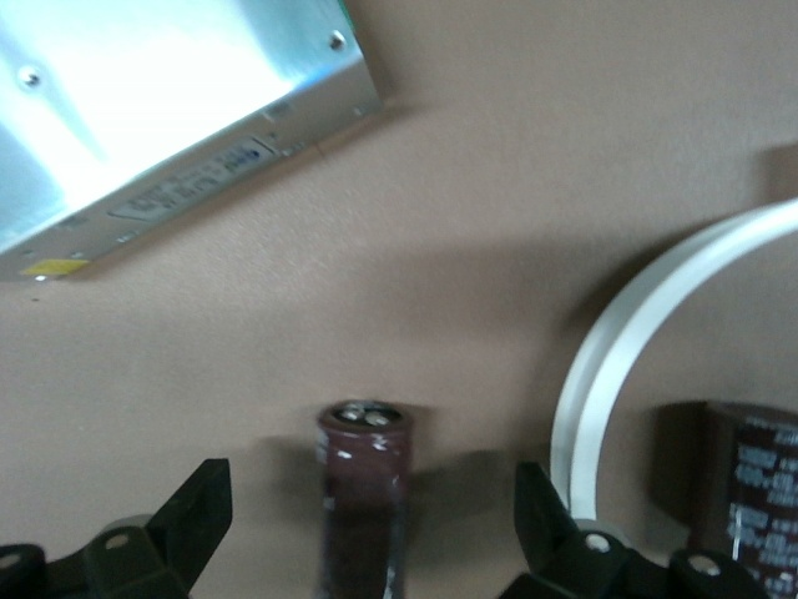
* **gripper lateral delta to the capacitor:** left: 0.1 centimetres
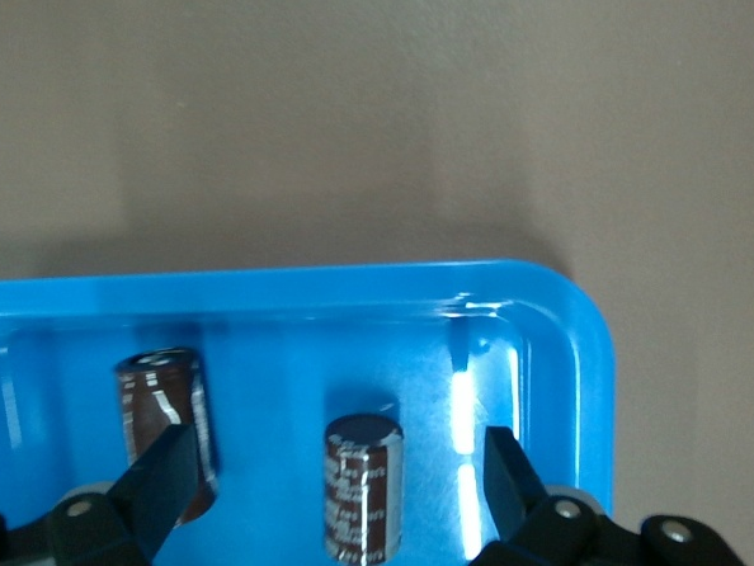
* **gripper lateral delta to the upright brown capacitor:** right: 0.8 centimetres
